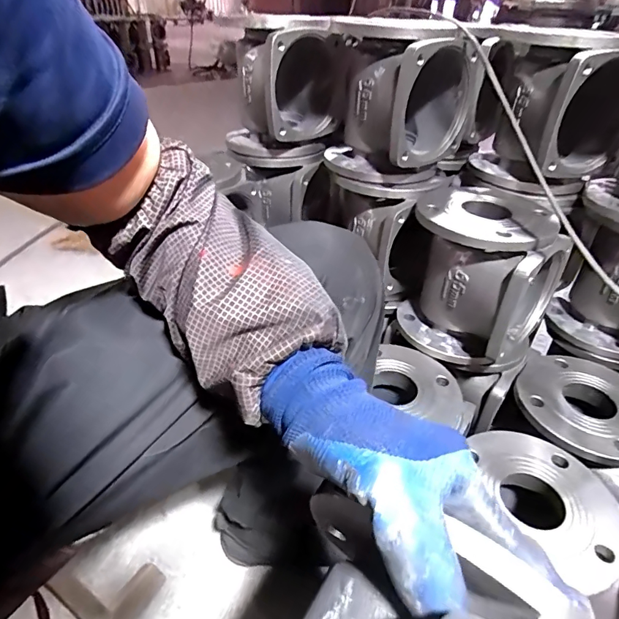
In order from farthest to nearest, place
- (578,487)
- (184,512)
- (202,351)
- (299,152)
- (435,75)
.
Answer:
(299,152) > (184,512) > (435,75) > (578,487) > (202,351)

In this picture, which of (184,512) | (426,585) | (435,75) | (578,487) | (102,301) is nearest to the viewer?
(426,585)

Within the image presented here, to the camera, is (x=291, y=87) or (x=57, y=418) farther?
(x=291, y=87)

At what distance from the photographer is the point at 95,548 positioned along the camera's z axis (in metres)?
0.601

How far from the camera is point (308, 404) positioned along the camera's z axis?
23.6 centimetres

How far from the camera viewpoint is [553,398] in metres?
0.571

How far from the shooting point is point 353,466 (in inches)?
8.09

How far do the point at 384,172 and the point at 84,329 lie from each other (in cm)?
49.0

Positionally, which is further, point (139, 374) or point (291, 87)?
point (291, 87)

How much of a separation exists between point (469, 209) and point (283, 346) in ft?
1.450

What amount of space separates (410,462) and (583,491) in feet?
1.260

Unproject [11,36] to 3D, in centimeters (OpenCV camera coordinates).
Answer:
(-11.4, -10.4, 17.0)

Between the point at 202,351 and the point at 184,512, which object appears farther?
the point at 184,512

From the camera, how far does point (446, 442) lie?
22.4 centimetres

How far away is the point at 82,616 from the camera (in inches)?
19.36

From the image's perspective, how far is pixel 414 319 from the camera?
0.688 metres

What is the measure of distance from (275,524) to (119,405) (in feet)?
0.874

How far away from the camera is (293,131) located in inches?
27.67

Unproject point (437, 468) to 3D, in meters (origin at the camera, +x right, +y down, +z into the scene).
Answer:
(0.061, 0.076, 0.209)

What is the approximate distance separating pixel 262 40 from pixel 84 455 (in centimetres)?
61.3

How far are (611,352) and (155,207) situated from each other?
65.9 centimetres

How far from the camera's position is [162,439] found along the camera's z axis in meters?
0.335

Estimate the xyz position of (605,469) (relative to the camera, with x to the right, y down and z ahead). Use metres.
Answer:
(0.364, 0.197, 0.538)
